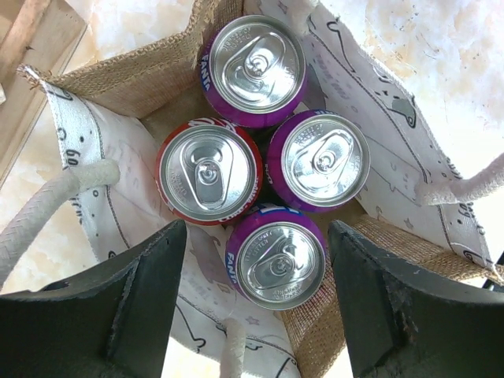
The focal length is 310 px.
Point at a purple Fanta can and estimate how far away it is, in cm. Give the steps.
Position in the image: (253, 67)
Edges: (253, 15), (253, 127)
Size in the image = 127 - 15 = 112 px
Real size ~ 6.0 cm
Depth = focal length * real size / size in the image = 310 * 6.0 / 112 = 16.6 cm
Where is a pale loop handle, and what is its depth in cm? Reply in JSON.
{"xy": [75, 180], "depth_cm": 13.0}
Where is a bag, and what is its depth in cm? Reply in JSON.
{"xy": [116, 106], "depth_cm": 17.5}
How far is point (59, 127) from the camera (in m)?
0.126
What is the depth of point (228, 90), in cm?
17.1
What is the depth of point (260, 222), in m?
0.181
